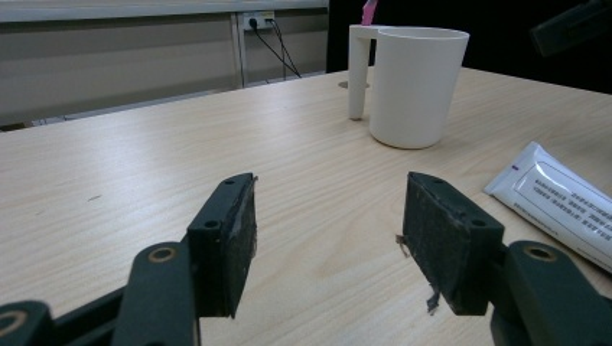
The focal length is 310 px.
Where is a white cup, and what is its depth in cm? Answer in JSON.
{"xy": [419, 52], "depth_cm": 24.3}
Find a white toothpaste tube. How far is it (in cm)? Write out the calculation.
Pixel: (536, 186)
Edge pixels: (547, 231), (581, 179)
Apparent span = √((581 - 547)² + (231 - 179)²) = 62 px
Real span ≈ 3.6 cm
Distance from the camera = focal length × real span / apparent span = 310 × 3.6 / 62 = 18.0 cm
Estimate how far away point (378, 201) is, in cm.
22.3
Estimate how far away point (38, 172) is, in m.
0.257
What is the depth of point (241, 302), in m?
0.151
